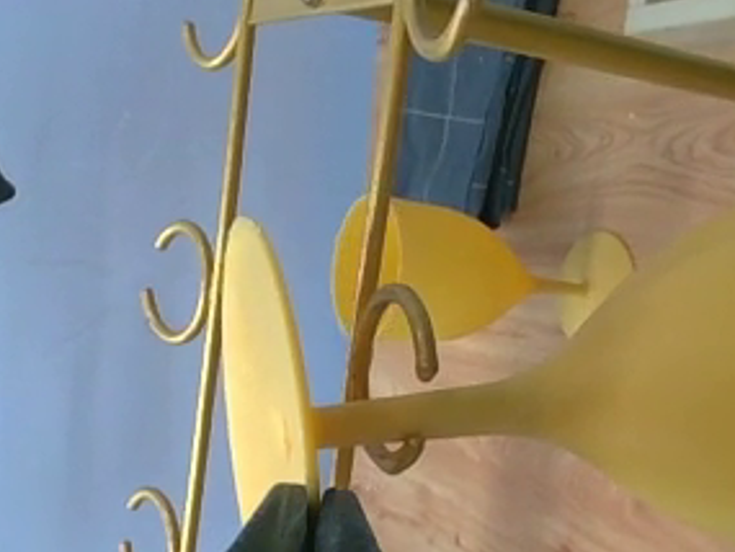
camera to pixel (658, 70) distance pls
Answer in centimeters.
25.7 cm
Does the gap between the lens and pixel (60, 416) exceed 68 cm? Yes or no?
yes
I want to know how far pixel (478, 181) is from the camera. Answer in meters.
0.716 m
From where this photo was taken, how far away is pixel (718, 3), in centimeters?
50.2 cm
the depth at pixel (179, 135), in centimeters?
93.8 cm
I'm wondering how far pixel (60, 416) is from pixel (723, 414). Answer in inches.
32.0 in
